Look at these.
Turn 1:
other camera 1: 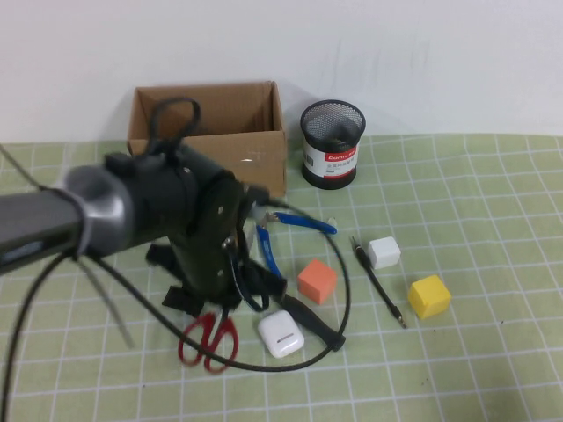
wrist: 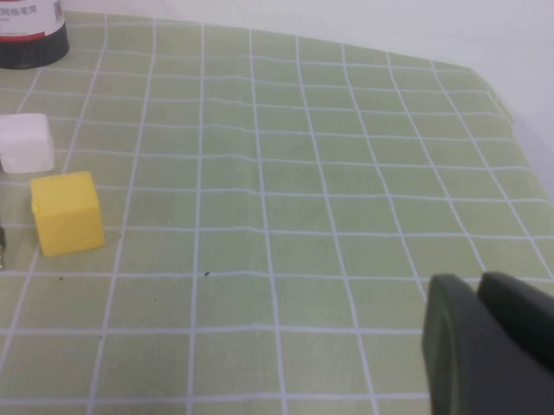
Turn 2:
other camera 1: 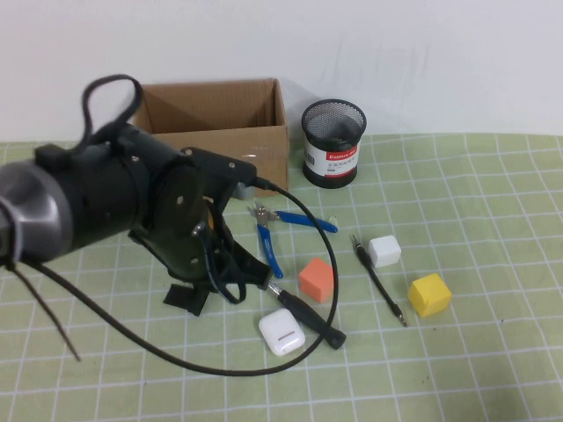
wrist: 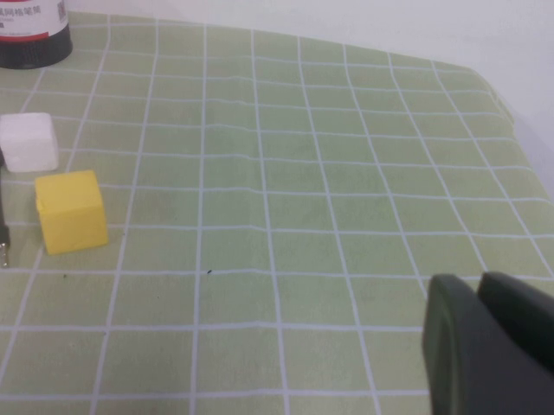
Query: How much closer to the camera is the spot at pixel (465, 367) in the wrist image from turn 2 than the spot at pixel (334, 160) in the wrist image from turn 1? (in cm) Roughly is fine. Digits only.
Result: 36
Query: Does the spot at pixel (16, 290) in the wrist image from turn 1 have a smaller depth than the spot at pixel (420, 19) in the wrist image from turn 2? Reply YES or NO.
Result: YES
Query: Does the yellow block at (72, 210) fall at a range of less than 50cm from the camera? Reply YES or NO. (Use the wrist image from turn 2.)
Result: YES
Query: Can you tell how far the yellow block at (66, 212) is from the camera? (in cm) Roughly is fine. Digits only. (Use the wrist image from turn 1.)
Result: 31
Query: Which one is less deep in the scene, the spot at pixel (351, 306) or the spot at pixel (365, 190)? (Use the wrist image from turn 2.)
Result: spot at pixel (351, 306)
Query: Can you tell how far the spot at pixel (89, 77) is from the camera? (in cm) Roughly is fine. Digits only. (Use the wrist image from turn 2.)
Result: 48
